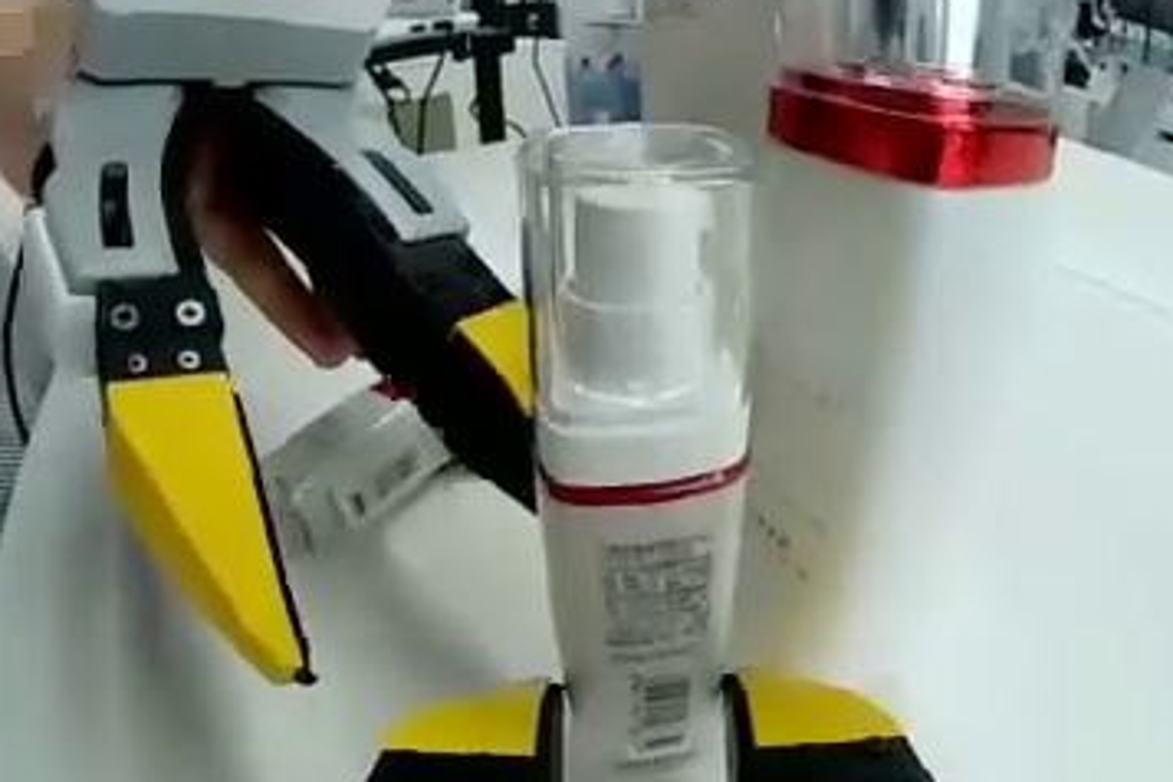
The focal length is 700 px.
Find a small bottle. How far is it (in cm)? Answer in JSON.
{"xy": [635, 211], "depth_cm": 6.9}
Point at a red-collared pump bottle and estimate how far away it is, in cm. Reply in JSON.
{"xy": [905, 169], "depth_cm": 7.9}
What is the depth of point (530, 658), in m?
0.16
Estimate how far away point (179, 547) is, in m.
0.08
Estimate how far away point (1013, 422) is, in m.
0.24
